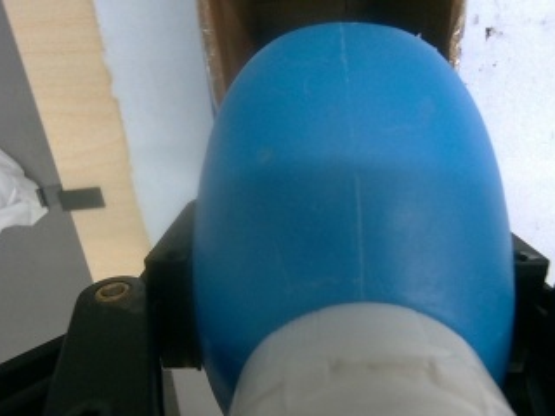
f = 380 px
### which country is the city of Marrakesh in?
Marrakesh is in Morocco.

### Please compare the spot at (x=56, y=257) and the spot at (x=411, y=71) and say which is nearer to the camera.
spot at (x=411, y=71)

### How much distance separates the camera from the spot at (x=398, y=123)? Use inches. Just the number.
2.7

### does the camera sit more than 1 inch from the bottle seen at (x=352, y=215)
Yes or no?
yes

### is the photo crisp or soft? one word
Soft

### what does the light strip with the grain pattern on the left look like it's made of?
It looks like wood or a wood-effect laminate.

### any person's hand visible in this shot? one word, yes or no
No

